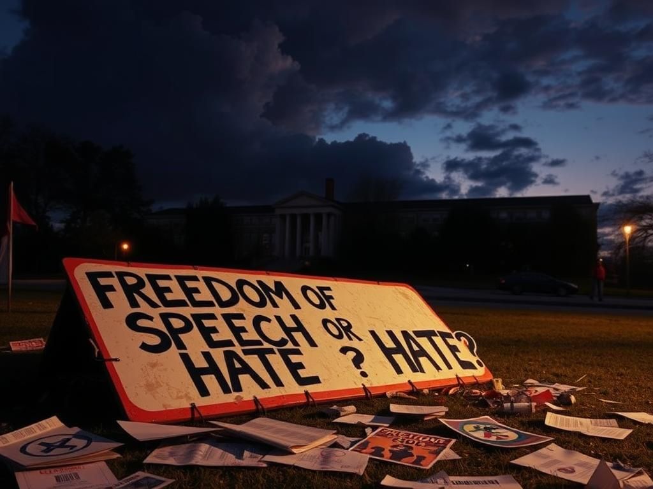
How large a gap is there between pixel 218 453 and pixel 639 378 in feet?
17.6

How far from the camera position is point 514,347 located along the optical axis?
30.4ft

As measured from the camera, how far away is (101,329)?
437 centimetres

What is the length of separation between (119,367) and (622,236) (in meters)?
43.6

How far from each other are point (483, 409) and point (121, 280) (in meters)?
3.27

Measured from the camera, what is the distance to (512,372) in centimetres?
696

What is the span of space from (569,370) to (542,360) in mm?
829

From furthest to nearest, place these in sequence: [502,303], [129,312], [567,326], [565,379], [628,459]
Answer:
[502,303] > [567,326] > [565,379] > [129,312] > [628,459]

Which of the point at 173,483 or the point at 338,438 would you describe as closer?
the point at 173,483

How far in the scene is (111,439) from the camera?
3844mm

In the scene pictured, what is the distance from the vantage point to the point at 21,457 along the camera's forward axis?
3266 millimetres

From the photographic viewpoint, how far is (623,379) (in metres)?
6.65

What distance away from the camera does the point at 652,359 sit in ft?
27.5

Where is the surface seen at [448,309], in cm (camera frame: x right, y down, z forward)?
(397, 210, 1883)

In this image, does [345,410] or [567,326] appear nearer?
[345,410]

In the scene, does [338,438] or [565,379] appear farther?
[565,379]

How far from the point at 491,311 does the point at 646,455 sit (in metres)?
15.5

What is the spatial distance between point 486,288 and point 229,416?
41.2 m

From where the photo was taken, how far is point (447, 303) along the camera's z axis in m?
22.8

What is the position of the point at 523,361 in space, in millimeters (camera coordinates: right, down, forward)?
(2688, 1594, 7887)

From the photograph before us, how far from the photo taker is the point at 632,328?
13.9 m

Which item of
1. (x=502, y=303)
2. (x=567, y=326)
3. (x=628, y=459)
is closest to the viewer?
(x=628, y=459)

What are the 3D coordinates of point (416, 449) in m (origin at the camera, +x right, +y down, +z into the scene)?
(0.57, 1.31, 3.68)
